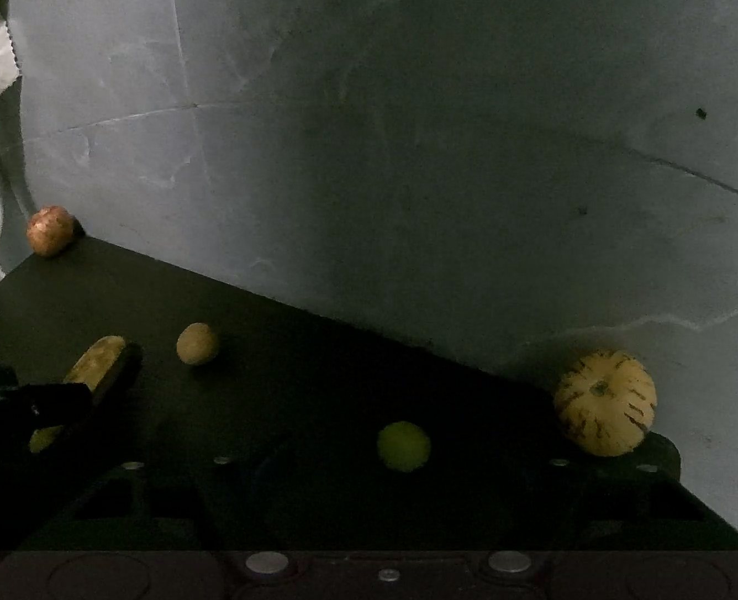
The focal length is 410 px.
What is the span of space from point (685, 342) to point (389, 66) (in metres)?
0.189

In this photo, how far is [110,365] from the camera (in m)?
0.226

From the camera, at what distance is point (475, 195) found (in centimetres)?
17.9

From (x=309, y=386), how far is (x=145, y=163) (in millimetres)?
222

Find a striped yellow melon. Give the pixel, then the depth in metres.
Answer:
(605, 401), 0.160 metres

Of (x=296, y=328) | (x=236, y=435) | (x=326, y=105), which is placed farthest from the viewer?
(x=296, y=328)

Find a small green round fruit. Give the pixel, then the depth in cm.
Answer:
(404, 445), 17.9 cm

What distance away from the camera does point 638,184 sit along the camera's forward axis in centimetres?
13.5

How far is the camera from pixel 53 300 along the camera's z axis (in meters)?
0.330

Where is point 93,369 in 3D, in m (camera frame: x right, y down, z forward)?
(-0.175, 0.039, 0.216)

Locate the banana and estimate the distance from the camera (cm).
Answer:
(97, 363), 22.0 cm

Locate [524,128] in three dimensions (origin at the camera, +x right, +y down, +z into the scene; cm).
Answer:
(6.1, -7.1, 14.9)

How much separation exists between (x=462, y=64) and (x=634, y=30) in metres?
0.071

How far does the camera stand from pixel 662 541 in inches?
1.91

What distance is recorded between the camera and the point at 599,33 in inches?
4.29

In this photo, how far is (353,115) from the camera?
7.21 inches

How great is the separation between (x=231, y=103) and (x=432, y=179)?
0.413ft

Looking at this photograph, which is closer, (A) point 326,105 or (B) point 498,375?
(A) point 326,105

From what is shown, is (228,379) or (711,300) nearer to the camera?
(711,300)

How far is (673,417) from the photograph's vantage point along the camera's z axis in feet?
0.604
